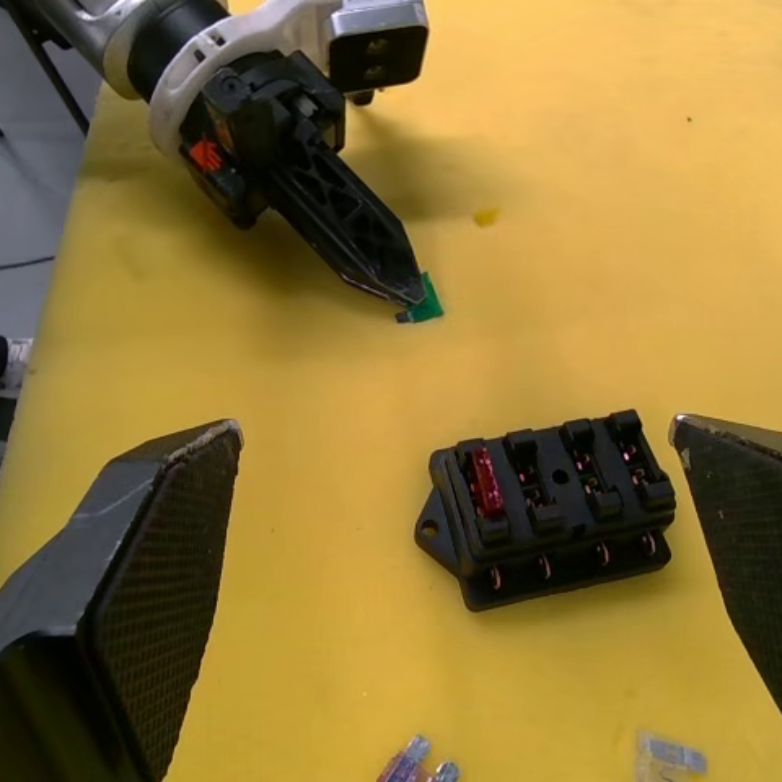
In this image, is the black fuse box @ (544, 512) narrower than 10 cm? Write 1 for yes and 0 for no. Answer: 1
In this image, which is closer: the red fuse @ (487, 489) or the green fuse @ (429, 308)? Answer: Should be the red fuse.
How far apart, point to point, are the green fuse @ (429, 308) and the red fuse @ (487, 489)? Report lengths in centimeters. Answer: ~9.9 cm
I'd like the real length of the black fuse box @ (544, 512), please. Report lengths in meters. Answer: It's about 0.075 m long.
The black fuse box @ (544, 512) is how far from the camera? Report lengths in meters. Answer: Approximately 0.170 m.
